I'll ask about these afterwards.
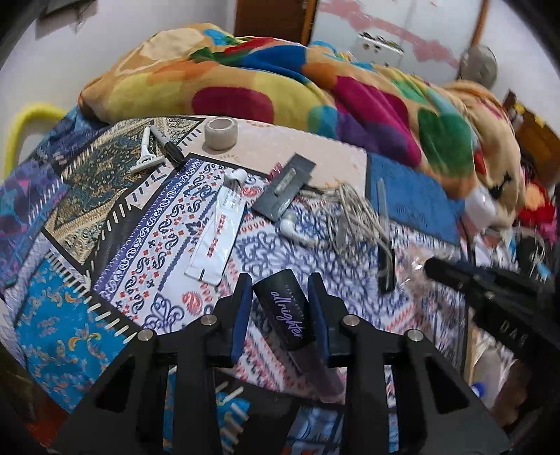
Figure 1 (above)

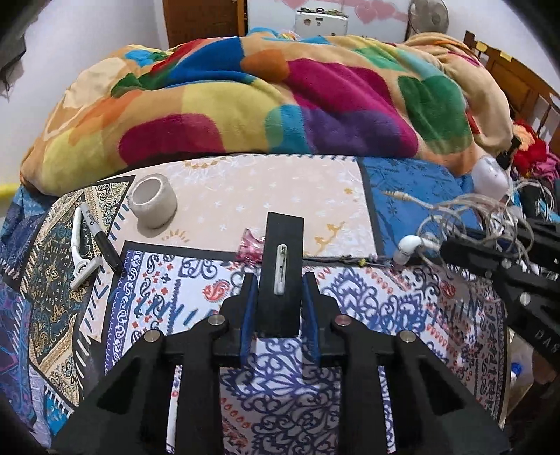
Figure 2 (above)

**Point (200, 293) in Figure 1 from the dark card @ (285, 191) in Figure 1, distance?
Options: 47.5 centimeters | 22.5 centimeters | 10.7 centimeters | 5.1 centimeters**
10.7 centimeters

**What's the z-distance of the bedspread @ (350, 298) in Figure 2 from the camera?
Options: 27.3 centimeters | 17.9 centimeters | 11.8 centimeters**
11.8 centimeters

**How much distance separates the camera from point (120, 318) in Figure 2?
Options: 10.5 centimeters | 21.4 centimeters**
10.5 centimeters

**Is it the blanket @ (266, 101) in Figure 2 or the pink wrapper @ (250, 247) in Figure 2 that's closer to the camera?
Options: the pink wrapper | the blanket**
the pink wrapper

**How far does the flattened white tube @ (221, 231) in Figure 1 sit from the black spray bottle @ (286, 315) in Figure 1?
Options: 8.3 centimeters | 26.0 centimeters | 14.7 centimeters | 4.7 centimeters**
8.3 centimeters

